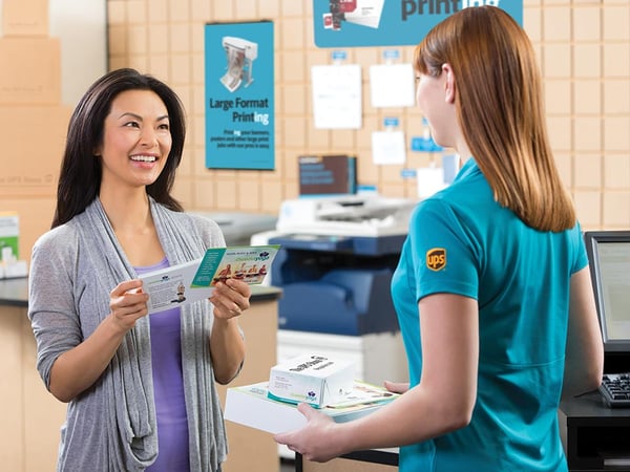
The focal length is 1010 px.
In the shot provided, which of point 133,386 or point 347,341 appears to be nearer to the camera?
point 133,386

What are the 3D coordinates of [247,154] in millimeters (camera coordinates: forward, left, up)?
(5672, 381, 458)

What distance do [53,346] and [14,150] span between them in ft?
9.86

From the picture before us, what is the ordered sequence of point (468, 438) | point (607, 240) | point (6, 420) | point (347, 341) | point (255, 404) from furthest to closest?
point (347, 341) > point (6, 420) > point (607, 240) > point (255, 404) > point (468, 438)

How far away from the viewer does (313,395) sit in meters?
1.82

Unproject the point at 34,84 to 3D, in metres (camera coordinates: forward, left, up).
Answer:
(4.76, 1.33, 0.72)

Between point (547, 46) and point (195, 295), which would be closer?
point (195, 295)

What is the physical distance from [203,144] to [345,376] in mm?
4123

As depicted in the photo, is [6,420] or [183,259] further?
[6,420]

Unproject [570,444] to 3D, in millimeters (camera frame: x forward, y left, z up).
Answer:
(2326, -591, -481)

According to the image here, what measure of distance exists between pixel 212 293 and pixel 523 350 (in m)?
0.74

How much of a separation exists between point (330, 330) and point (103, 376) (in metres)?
2.54

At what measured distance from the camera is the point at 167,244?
2.21 meters

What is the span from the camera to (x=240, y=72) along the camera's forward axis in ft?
18.5

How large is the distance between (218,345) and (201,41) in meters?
3.87

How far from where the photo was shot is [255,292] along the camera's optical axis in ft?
12.3

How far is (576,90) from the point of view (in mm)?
4785

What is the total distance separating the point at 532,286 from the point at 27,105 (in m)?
3.81

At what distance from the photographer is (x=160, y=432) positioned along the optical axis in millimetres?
2117

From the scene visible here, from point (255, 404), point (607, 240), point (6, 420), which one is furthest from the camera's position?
point (6, 420)

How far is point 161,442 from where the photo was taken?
2117 mm

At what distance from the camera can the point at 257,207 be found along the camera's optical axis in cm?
568

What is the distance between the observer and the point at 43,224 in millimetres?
4688
